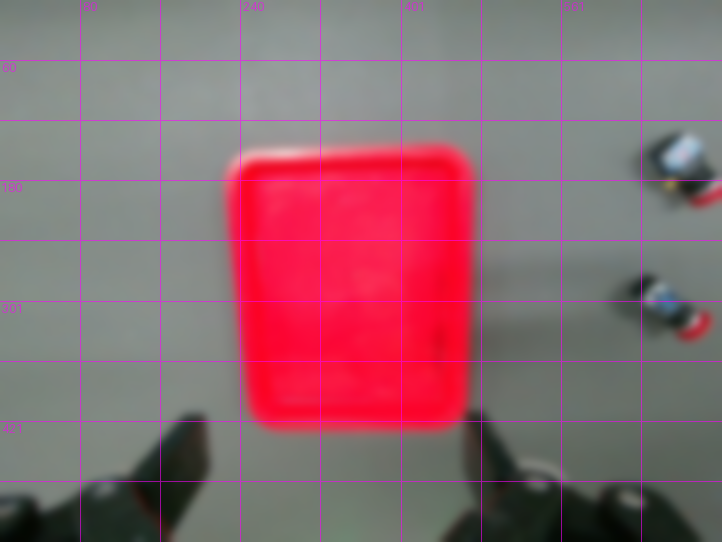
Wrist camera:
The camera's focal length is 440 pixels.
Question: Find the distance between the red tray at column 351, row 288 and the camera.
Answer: 516 mm

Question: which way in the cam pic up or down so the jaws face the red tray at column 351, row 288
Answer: up

